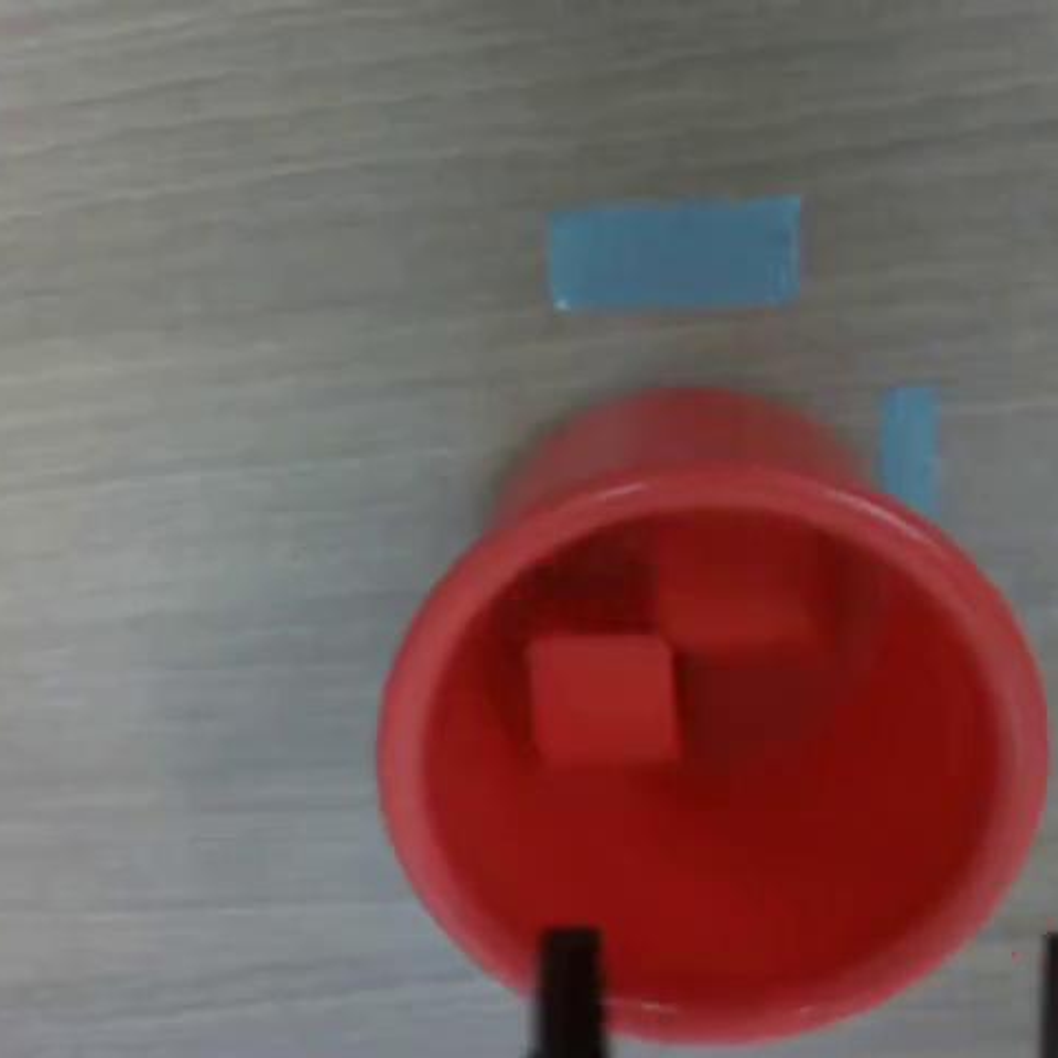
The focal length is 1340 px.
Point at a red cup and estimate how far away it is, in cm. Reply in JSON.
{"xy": [713, 715], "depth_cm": 26.4}
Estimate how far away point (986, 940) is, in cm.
29.1
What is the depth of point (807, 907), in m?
0.220
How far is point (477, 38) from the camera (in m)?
0.226
